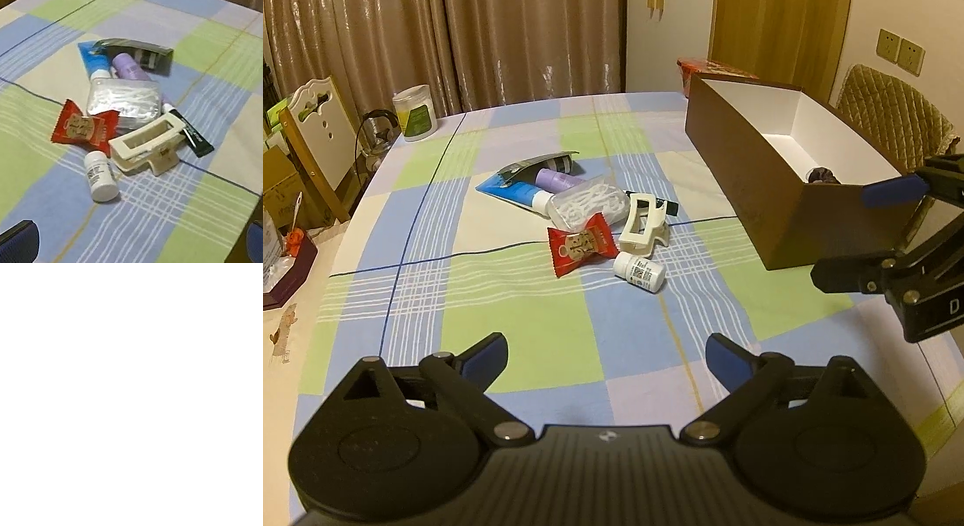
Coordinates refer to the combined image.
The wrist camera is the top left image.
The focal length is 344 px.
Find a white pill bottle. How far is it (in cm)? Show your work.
Location: (100, 176)
Endpoints: (95, 150), (107, 202)
Size in pixels = √((107 - 95)² + (202 - 150)²) = 53 px
True size ≈ 5.4 cm
Distance = focal length · true size / size in pixels = 344 · 5.4 / 53 = 35.0 cm
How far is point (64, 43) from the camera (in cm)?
53.3
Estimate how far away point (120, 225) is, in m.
0.317
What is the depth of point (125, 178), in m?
0.356
